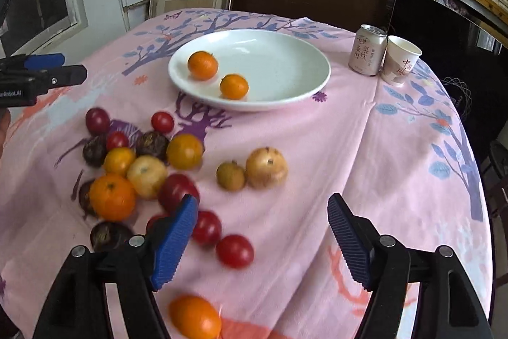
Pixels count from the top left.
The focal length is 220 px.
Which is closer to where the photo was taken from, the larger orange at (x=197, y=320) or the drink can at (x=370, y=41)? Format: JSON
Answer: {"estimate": "larger orange"}
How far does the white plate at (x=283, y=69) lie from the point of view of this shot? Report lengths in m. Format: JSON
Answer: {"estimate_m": 0.360}
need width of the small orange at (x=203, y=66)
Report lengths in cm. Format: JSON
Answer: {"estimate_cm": 4.2}
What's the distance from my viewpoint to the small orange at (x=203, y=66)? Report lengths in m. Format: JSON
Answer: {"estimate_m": 0.299}
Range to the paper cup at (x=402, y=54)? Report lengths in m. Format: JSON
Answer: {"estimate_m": 0.312}
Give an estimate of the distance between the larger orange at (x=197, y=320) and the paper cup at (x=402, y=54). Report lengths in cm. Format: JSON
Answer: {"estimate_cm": 44.5}
